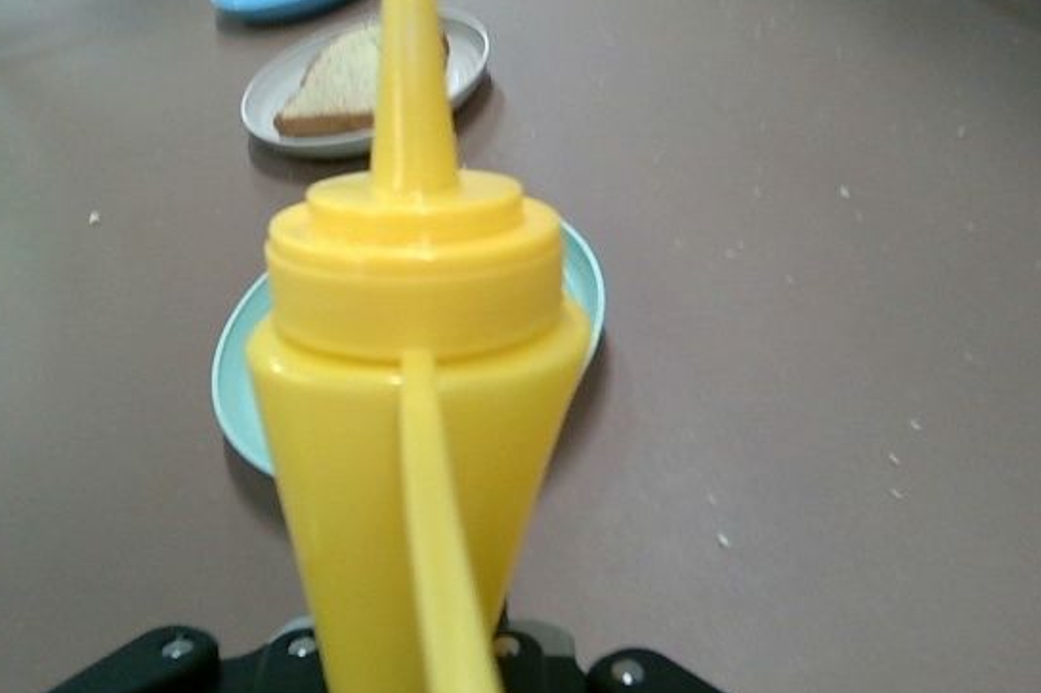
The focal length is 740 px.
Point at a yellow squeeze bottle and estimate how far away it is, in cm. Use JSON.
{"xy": [415, 354], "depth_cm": 7.6}
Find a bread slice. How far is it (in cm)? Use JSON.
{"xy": [339, 90], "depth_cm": 56.1}
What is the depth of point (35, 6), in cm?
94.4
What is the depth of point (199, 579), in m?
0.32
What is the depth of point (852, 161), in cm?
42.4
